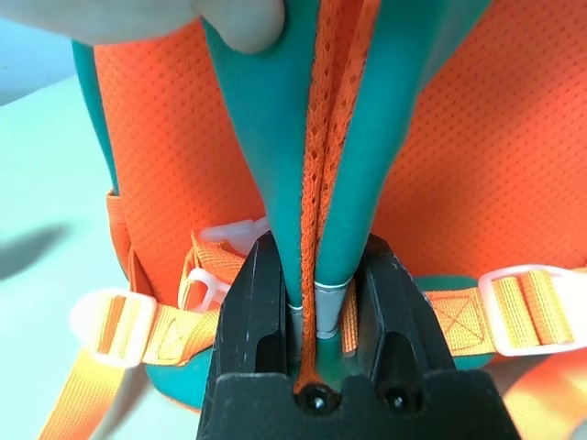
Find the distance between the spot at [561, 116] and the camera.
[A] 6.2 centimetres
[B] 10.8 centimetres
[B]
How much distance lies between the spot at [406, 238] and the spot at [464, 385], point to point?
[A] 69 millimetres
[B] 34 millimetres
[A]
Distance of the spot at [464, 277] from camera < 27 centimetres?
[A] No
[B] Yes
[B]
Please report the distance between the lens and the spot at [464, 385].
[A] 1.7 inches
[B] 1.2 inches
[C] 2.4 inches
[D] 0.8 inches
[C]
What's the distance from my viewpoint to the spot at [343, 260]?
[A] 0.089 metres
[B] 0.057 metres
[A]
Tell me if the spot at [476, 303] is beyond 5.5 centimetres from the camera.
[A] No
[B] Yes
[B]
